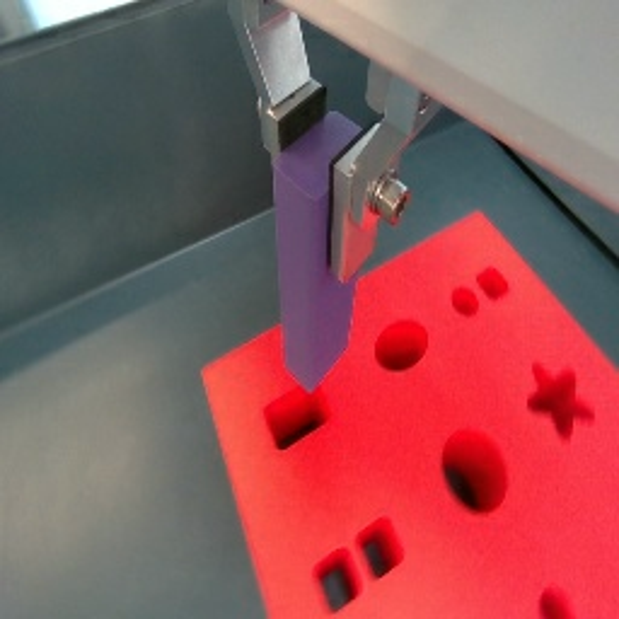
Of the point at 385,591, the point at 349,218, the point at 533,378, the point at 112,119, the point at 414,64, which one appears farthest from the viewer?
the point at 112,119

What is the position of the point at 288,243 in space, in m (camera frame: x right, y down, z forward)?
(-0.005, -0.019, 0.143)

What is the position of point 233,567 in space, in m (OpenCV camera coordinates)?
(-0.043, 0.121, 0.234)

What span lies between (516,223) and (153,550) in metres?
0.364

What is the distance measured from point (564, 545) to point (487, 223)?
17.0 cm

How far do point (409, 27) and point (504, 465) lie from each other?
0.196 m

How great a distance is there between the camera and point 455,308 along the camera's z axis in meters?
0.270

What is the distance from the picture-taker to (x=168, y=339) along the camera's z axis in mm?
310

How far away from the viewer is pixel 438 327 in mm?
247

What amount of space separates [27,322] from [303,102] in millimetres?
314

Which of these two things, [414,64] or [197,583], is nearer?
[414,64]

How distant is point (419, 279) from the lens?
26.6 cm

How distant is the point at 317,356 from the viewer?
0.185 m

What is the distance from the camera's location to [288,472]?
210mm

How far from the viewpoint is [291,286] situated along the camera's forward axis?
15.9 centimetres

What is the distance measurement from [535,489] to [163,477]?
9.07 inches

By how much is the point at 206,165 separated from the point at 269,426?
187mm

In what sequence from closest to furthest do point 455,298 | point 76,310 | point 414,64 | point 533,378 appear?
point 414,64
point 533,378
point 455,298
point 76,310

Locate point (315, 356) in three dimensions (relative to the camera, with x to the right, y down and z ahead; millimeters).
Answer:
(6, 17, 183)

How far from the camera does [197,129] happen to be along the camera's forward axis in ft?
1.029

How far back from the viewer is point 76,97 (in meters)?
0.269

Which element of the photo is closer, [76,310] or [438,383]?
[438,383]

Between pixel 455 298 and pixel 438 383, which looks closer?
pixel 438 383
